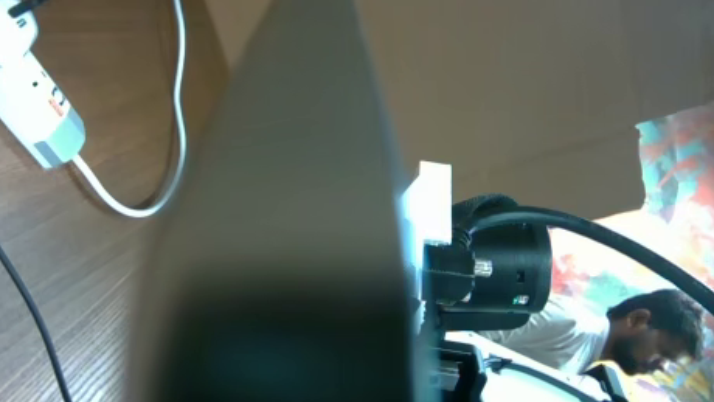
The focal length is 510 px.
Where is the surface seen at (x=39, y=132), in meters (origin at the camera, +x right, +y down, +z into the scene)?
(-0.283, -0.061, 0.429)

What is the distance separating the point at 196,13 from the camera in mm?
804

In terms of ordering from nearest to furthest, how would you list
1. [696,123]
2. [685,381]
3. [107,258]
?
[107,258] → [696,123] → [685,381]

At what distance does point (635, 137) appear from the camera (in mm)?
848

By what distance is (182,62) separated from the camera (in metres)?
0.725

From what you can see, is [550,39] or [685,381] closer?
[550,39]

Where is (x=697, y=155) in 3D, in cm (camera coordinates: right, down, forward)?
(145.7, -19.5, 221.5)

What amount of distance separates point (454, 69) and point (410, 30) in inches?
3.74

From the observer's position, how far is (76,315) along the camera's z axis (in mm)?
455

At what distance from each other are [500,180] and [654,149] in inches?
67.07

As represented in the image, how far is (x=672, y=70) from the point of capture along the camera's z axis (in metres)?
0.805

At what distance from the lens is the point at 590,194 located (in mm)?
889

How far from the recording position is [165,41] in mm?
697

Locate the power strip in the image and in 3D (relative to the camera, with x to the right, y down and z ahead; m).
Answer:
(16, 95), at (-0.292, -0.090, 0.410)

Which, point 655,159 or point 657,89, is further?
point 655,159

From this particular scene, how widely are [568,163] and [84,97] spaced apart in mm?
740

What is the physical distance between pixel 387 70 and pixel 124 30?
41.2cm

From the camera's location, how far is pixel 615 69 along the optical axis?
0.808 m
